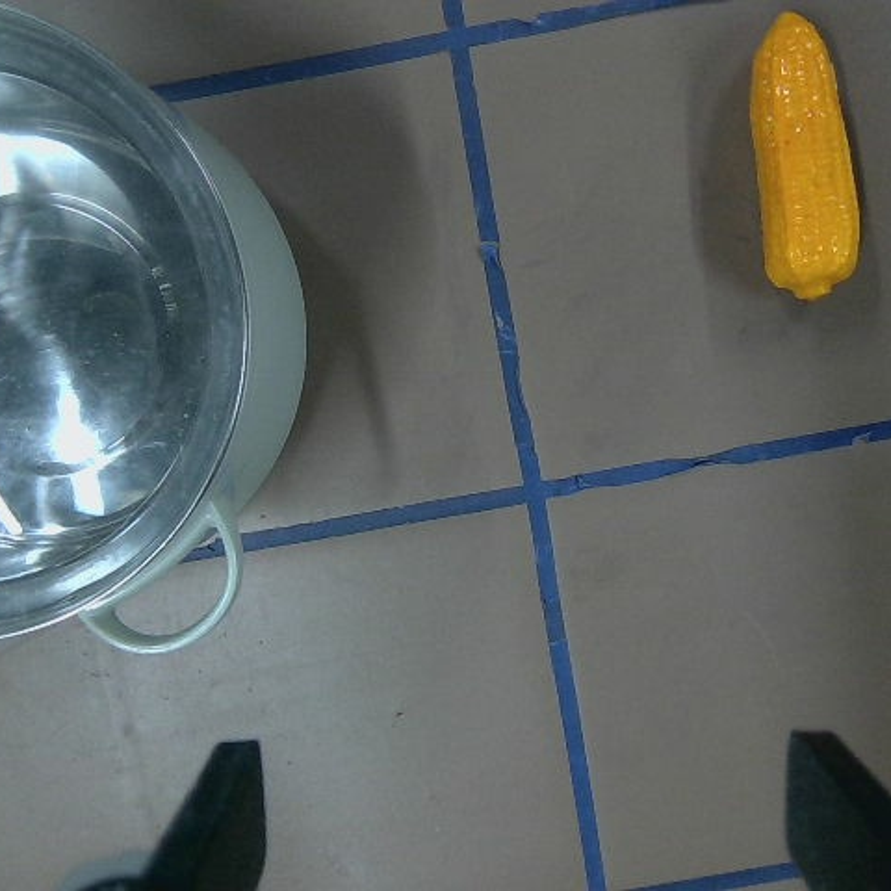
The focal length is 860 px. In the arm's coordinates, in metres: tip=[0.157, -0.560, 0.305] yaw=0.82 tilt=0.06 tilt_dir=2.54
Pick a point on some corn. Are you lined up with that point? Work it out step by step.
Corn: at (802, 158)
Where the gripper would land: (485, 534)
Offset right in the picture ≈ 0.152 m
Offset up in the picture ≈ 0.183 m
Picture right, in the arm's axes = (cos(yaw), sin(yaw)) = (cos(0.82), sin(0.82)) = (0.682, 0.731)
Picture up, in the arm's axes = (-sin(yaw), cos(yaw)) = (-0.731, 0.682)
Move = offset right · picture right + offset up · picture up = 0.152 · (0.682, 0.731) + 0.183 · (-0.731, 0.682) = (-0.030, 0.236) m
Goal = tip + move = (0.157, -0.560) + (-0.030, 0.236) = (0.127, -0.324) m
Length of the move = √((-0.030)² + 0.236²) = 0.238 m
Lined up (within 0.02 m)? 0.238 ≥ 0.02, so no
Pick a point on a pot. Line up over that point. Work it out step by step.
Pot: at (41, 318)
Where the gripper would land: (485, 534)
Offset right in the picture ≈ -0.212 m
Offset up in the picture ≈ 0.113 m
Picture right, in the arm's axes = (cos(yaw), sin(yaw)) = (cos(0.82), sin(0.82)) = (0.682, 0.731)
Picture up, in the arm's axes = (-sin(yaw), cos(yaw)) = (-0.731, 0.682)
Move = offset right · picture right + offset up · picture up = -0.212 · (0.682, 0.731) + 0.113 · (-0.731, 0.682) = (-0.227, -0.078) m
Goal = tip + move = (0.157, -0.560) + (-0.227, -0.078) = (-0.070, -0.638) m
Length of the move = √((-0.227)² + (-0.078)²) = 0.240 m
Lined up to begin with (within 0.02 m)? 0.240 ≥ 0.02, so no
